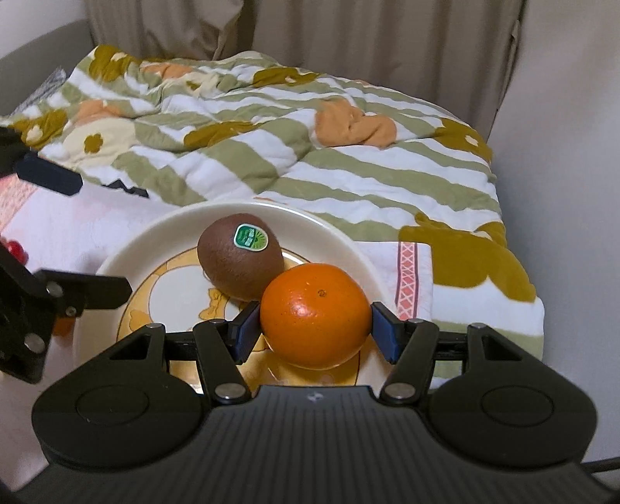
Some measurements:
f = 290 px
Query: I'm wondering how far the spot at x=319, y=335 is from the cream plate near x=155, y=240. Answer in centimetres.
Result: 14.4
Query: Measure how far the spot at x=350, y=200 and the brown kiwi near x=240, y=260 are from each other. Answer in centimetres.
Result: 37.8
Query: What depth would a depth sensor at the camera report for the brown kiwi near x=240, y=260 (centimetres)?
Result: 16.7
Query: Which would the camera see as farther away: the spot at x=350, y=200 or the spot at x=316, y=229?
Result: spot at x=350, y=200
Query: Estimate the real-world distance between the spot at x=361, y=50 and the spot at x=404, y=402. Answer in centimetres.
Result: 126.8
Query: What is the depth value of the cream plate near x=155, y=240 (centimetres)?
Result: 18.9
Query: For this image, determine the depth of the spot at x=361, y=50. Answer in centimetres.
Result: 100.8
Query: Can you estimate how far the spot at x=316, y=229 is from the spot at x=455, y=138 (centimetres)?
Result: 74.2
